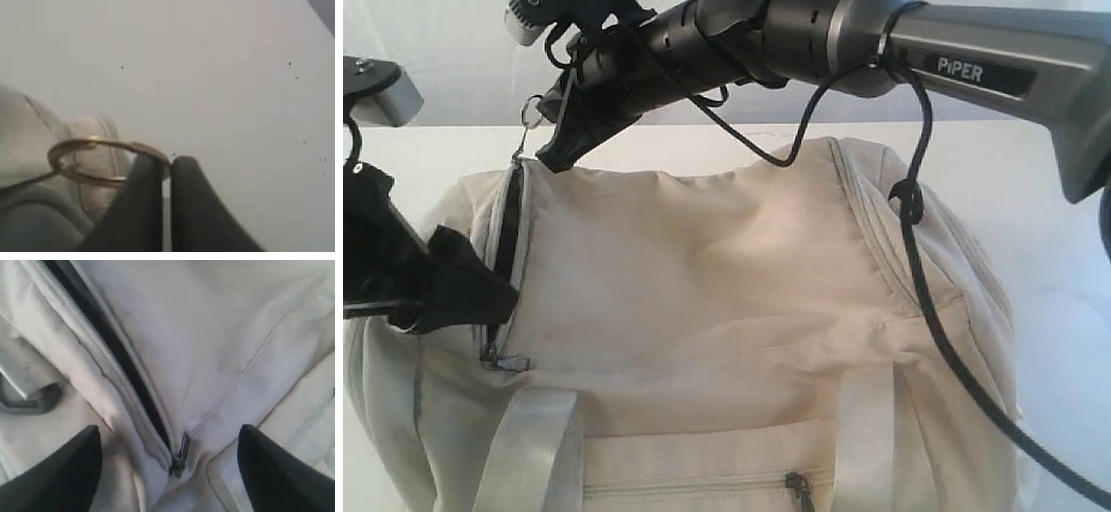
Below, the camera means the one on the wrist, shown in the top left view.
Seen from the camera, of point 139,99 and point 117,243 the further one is point 139,99.
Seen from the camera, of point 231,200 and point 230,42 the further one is point 230,42.
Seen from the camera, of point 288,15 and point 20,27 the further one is point 288,15.
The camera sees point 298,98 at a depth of 45cm.
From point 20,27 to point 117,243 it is 36cm.
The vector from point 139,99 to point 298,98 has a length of 15cm.
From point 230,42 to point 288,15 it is 9cm.
